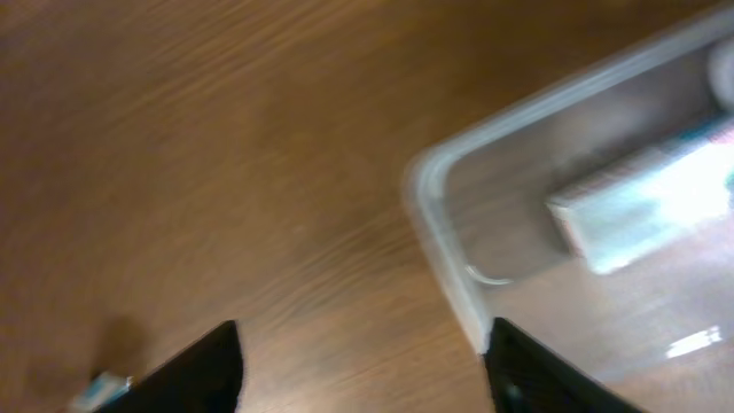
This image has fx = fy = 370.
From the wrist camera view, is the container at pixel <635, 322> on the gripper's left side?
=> no
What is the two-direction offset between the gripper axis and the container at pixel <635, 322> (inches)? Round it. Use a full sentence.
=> To line the gripper up with the container at pixel <635, 322> in its own frame, it should move 8 in right and 5 in down.
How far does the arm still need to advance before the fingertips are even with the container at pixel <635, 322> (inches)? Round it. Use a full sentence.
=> Along the tool axis, the container at pixel <635, 322> sits beyond the tool tip by 5 in.
